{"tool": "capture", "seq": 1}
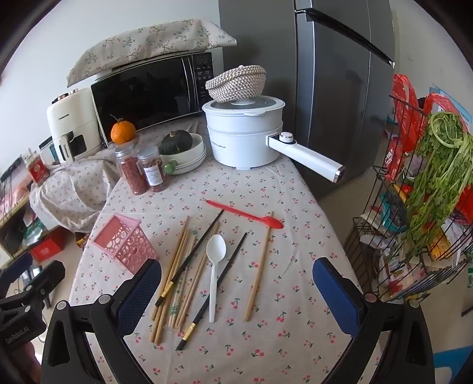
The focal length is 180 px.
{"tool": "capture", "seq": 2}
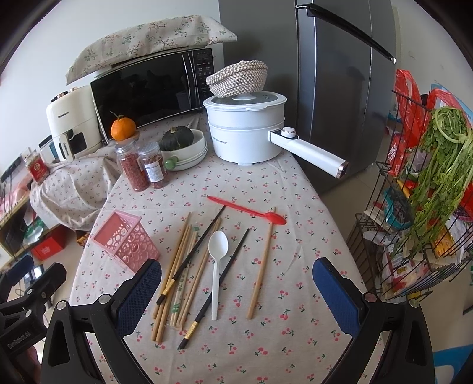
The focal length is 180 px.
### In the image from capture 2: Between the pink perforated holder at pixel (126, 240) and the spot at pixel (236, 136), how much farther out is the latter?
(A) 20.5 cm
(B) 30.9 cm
A

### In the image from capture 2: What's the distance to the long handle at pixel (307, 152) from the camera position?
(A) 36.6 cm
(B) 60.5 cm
A

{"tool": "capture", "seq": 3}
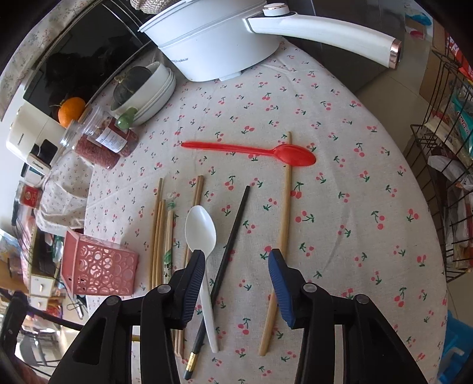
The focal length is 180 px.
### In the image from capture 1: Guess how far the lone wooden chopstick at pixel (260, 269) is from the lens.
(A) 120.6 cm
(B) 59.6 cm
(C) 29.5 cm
C

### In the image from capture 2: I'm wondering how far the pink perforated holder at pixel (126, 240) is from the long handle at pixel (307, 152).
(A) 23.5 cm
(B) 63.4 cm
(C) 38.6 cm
C

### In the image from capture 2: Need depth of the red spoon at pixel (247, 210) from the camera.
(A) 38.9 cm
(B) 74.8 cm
A

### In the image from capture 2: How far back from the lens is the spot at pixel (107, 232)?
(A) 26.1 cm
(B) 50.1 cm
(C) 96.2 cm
A

